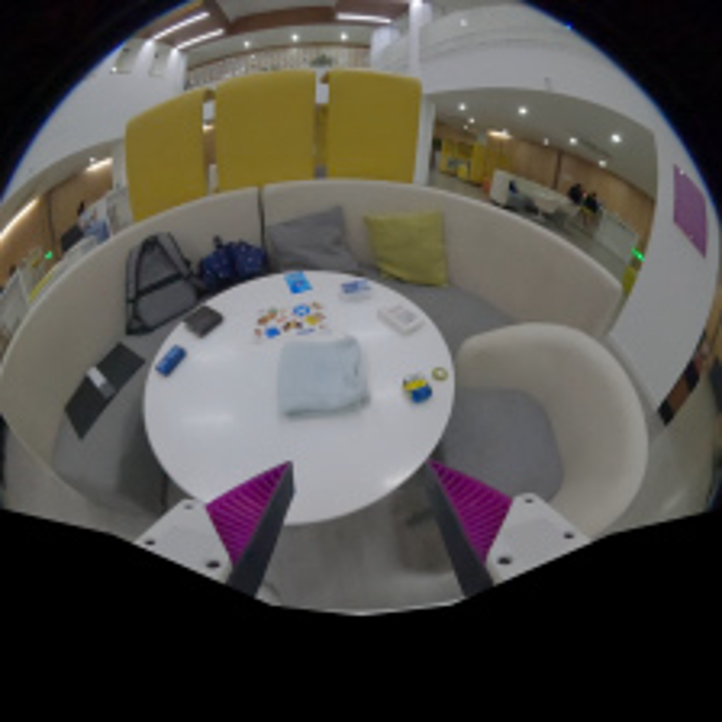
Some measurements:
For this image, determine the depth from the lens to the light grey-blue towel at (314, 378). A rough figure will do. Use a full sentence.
Relative to the camera, the light grey-blue towel at (314, 378) sits at a depth of 24 inches.
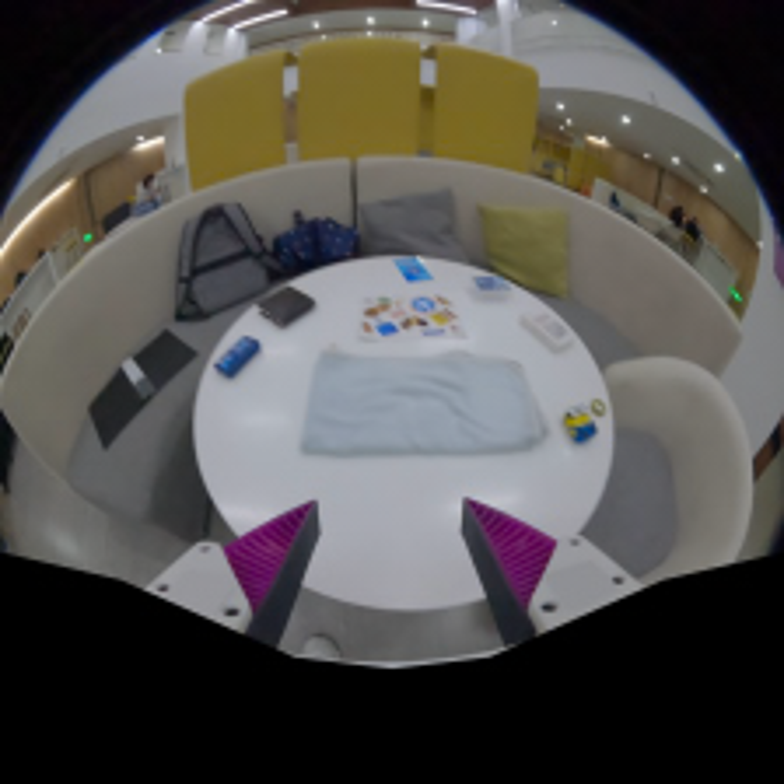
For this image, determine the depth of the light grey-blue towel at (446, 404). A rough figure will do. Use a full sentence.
Relative to the camera, the light grey-blue towel at (446, 404) sits at a depth of 19 inches.
